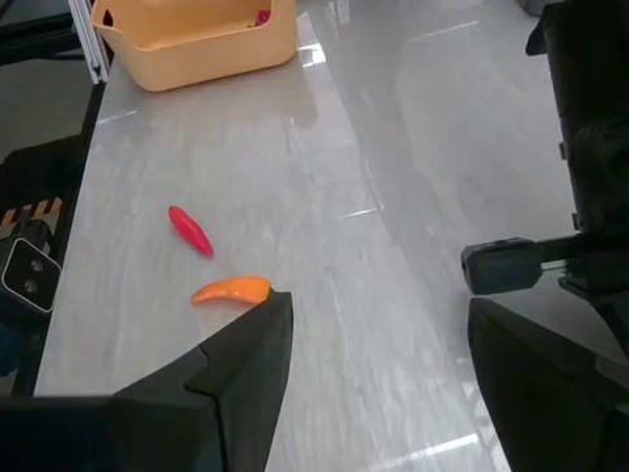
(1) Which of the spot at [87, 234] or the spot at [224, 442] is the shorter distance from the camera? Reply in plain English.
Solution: The spot at [224, 442], it seems.
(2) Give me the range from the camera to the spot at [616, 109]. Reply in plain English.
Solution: The spot at [616, 109] sits about 17.2 centimeters away.
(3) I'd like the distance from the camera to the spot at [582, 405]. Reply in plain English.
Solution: About 6.1 centimeters.
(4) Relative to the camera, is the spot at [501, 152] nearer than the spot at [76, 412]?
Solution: No.
